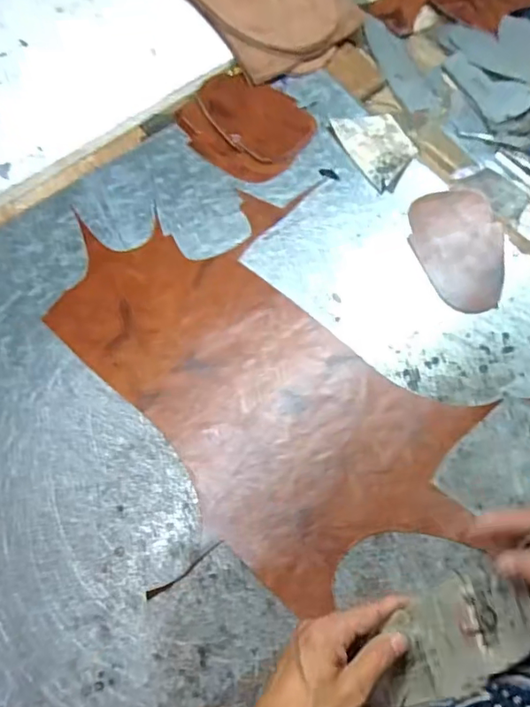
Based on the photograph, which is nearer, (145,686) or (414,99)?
(145,686)

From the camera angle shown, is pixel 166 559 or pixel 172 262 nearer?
pixel 166 559

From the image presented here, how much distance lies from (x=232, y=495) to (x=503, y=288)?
365mm

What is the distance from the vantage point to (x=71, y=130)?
2.276 feet

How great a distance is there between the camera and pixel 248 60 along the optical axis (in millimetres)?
711

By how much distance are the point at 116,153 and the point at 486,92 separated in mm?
486

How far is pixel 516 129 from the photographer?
704 millimetres

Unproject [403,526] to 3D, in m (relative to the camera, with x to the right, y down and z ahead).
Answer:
(0.129, 0.162, 0.499)

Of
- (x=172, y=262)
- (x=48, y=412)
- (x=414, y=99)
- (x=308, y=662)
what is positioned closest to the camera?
(x=308, y=662)

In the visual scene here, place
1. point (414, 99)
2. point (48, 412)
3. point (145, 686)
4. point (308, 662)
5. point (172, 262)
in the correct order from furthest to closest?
point (414, 99) → point (172, 262) → point (48, 412) → point (145, 686) → point (308, 662)

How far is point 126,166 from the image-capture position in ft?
2.26

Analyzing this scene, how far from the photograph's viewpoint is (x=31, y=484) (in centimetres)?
53.1

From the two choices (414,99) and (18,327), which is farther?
(414,99)

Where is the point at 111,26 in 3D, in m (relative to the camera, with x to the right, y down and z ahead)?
(-0.209, -0.445, 0.756)

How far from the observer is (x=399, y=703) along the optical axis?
0.39 m

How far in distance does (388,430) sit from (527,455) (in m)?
0.13

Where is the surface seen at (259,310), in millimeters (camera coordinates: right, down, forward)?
(-6, -47, 595)

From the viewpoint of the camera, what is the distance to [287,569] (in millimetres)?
489

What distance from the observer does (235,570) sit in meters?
0.49

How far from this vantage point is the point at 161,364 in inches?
22.53

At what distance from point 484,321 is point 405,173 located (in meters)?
0.21

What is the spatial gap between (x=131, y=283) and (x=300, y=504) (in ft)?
1.02

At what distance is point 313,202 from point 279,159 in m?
0.07
